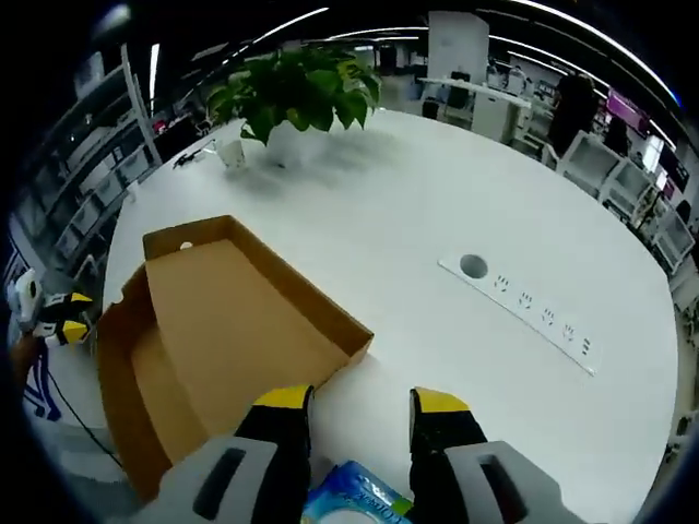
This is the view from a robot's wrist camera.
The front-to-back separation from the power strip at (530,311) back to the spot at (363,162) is 23.5 centimetres.
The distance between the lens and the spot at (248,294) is 24.8 centimetres.
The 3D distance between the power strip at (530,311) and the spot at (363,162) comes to 44.2 centimetres.
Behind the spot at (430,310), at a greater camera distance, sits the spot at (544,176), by 19.7 centimetres.
